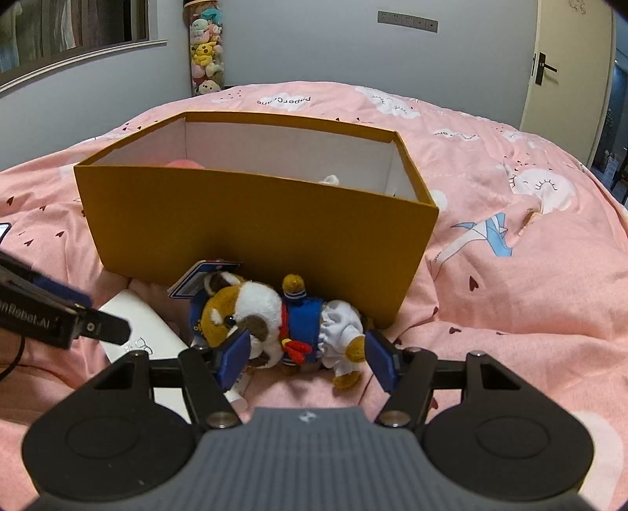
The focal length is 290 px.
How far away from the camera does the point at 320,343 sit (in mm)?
192

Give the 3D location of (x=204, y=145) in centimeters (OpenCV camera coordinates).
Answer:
(-15.1, -17.5, 38.5)

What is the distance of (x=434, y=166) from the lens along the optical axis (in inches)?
15.85

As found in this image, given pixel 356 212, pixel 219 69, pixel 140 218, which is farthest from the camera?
pixel 219 69

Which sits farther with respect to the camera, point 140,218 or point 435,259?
point 435,259

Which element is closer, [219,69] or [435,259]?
[435,259]

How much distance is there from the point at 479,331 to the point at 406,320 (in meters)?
0.068

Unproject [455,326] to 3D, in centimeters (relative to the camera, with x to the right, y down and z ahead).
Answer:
(11.9, 5.0, 21.6)

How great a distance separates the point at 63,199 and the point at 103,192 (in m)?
0.203

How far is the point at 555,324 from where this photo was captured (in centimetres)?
17.7

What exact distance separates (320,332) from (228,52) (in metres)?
2.569

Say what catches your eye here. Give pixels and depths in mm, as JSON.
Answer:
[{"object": "plush toy", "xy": [274, 318], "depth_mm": 192}, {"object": "orange box", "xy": [255, 228], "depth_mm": 206}, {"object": "white box", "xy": [145, 334], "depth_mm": 194}]

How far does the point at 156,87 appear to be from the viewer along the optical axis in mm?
1633

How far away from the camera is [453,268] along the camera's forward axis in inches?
10.97

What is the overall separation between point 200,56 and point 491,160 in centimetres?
228.4

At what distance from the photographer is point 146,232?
224 millimetres

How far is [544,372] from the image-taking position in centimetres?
14.0

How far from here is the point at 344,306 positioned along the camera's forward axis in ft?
0.664
